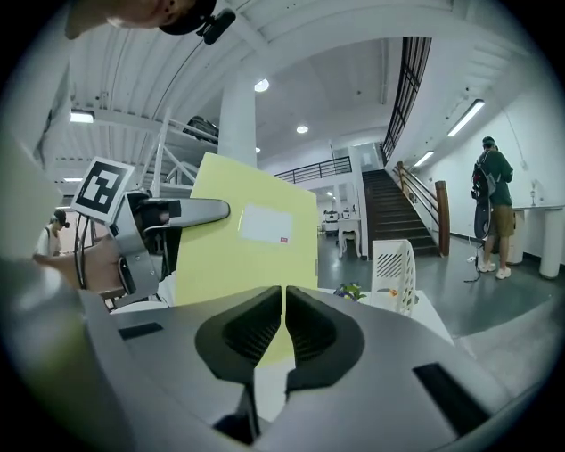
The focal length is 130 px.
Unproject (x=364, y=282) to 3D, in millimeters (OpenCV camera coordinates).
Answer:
(1089, 753, 1566)

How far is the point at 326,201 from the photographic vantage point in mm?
6751

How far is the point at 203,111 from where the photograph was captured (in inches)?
50.10

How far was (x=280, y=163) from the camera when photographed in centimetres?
733.2

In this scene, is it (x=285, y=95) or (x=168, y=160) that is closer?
(x=168, y=160)

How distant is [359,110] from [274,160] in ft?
16.72

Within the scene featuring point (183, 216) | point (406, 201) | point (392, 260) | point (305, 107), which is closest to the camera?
point (183, 216)

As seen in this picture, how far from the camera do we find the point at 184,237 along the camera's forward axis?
14.1 centimetres

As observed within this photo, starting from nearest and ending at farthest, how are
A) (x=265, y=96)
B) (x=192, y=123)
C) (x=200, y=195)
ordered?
(x=200, y=195)
(x=192, y=123)
(x=265, y=96)

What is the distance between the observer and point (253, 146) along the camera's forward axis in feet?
3.47

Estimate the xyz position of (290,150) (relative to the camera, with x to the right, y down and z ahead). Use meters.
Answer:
(0.476, -4.293, 7.034)

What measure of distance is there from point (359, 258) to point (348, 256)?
25.5 cm

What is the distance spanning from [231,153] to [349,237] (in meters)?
2.73

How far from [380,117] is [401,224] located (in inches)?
212.25

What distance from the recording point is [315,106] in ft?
14.35

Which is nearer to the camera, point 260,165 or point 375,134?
point 375,134

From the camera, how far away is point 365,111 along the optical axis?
427.2cm

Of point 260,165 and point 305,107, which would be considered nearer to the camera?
point 305,107

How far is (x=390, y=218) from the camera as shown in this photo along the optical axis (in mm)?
2637

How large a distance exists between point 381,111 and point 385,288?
7.48 metres

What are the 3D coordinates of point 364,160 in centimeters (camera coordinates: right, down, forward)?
(406.7, -323.2, 563.8)

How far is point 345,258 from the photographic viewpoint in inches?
99.19

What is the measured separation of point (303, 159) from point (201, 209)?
765.8cm
